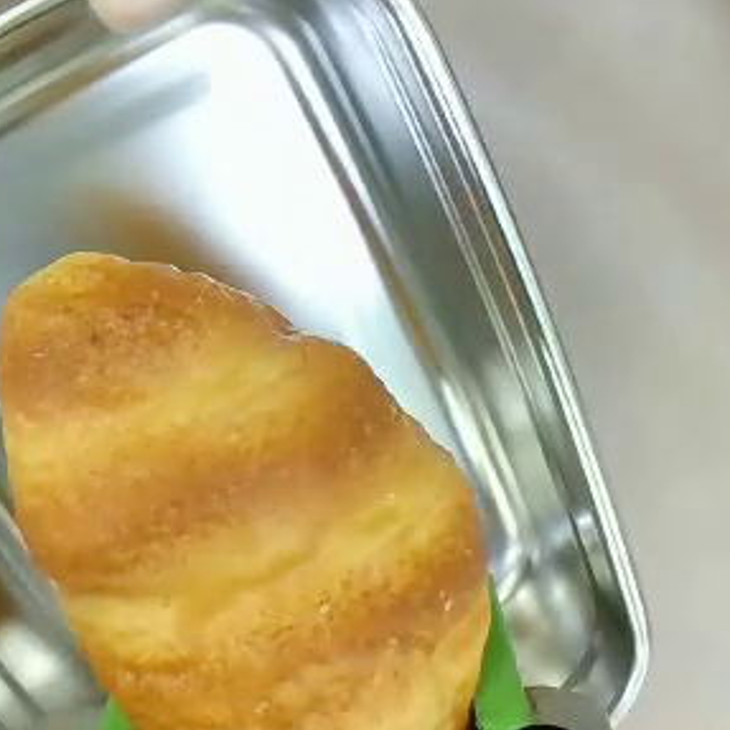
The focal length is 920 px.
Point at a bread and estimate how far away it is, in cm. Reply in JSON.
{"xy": [240, 568], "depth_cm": 10.1}
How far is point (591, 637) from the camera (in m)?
0.199
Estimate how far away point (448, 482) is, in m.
0.113
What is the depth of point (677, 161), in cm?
19.8
